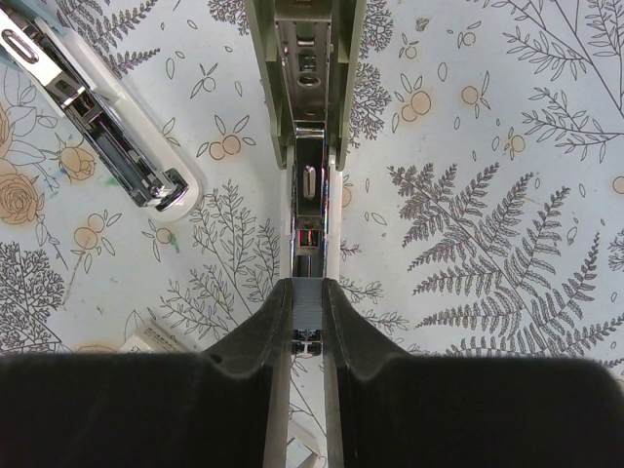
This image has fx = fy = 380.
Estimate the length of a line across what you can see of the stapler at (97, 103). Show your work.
True span ≈ 3.0 cm
Edge pixels: (74, 125), (121, 83)
Span in the image = √((121 - 74)² + (125 - 83)²) = 63 px
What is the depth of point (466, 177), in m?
0.190
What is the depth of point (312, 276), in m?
0.161
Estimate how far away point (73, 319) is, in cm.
20.4
